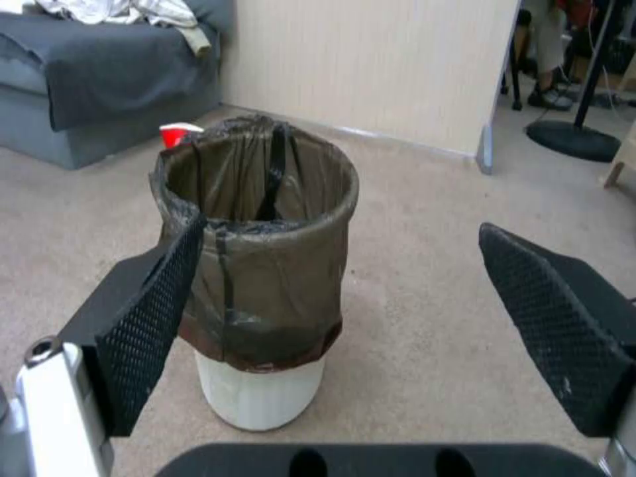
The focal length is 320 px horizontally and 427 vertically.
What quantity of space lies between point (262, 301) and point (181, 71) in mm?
1103

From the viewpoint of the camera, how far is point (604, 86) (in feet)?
8.395

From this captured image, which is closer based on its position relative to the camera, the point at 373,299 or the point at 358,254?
the point at 373,299

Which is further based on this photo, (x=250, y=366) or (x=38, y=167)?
(x=38, y=167)

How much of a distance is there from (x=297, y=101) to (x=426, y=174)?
2.058ft

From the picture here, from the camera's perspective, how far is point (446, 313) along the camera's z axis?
24.52 inches

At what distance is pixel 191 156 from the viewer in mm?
430

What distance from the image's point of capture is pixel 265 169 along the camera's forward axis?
1.712 feet

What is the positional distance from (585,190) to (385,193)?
0.783m

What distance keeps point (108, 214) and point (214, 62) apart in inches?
31.41

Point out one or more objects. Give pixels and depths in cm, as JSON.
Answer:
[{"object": "bin", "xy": [262, 264], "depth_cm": 28.7}]

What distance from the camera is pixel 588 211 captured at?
1036mm

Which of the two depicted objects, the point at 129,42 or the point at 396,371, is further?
the point at 129,42

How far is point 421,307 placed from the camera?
2.065ft

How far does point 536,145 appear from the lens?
1.507 metres

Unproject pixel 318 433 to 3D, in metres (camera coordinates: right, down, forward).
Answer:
(-0.002, 0.191, 0.424)

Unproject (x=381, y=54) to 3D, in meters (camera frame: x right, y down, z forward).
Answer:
(0.242, -0.540, 1.260)

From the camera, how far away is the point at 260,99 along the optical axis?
1.471 m
